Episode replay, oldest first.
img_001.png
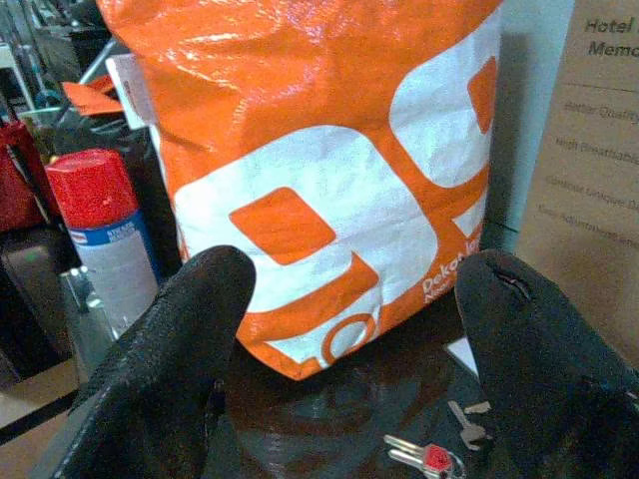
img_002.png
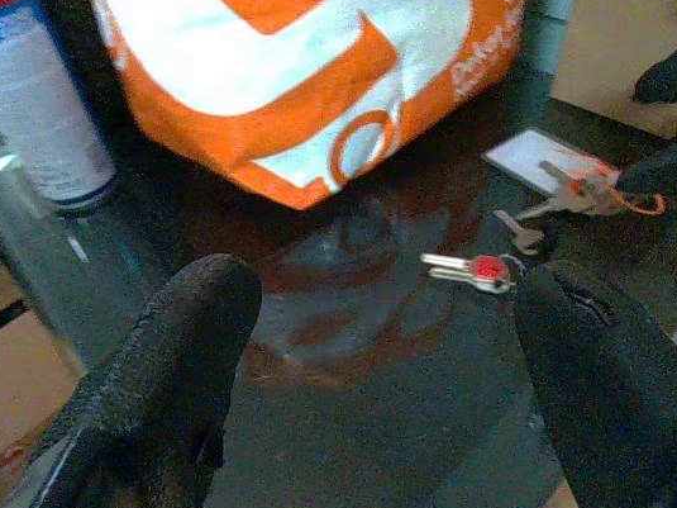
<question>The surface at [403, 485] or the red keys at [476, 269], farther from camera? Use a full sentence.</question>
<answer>In this photo, of the surface at [403, 485] and the red keys at [476, 269], the more distant one is the red keys at [476, 269].</answer>
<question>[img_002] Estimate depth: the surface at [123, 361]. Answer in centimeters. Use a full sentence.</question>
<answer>Along the camera's viewing axis, the surface at [123, 361] is 6.4 cm out.</answer>
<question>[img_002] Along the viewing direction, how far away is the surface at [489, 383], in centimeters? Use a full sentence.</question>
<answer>Looking through the camera, the surface at [489, 383] is about 26.0 cm away.</answer>
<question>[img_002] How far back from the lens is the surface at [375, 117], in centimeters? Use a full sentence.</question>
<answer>The surface at [375, 117] appears at a camera distance of 32.3 cm.</answer>
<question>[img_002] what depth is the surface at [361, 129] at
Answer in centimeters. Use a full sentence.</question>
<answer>Measured from the camera, the surface at [361, 129] is 32.1 cm away.</answer>
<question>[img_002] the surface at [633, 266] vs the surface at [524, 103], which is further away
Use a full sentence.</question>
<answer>Of the surface at [633, 266] and the surface at [524, 103], the one farther from the camera is the surface at [524, 103].</answer>
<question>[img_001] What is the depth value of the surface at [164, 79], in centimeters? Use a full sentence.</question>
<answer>The surface at [164, 79] sits 24.8 cm from the camera.</answer>
